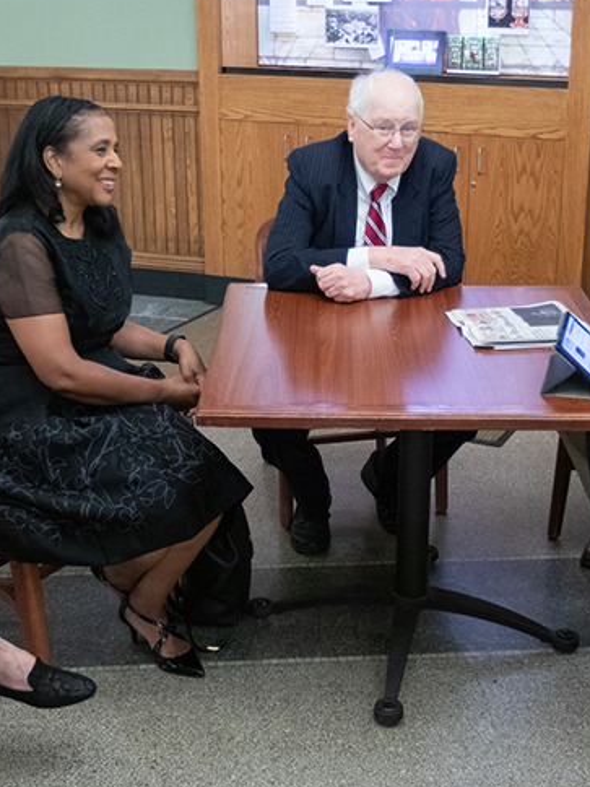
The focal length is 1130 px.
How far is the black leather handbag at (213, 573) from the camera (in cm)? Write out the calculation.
Endpoints: (247, 518), (182, 615)
Real span ≈ 29.3 cm
Span in the image = sqrt((247 - 182)^2 + (615 - 518)^2) = 117 px
Depth = focal length * real span / span in the image = 1130 * 29.3 / 117 = 283.0 cm
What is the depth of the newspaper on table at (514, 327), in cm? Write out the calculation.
Endpoints: (450, 320), (567, 310)
Real span ≈ 28.6 cm
Span in the image = sqrt((567 - 450)^2 + (320 - 310)^2) = 117 px
Depth = focal length * real span / span in the image = 1130 * 28.6 / 117 = 276.2 cm
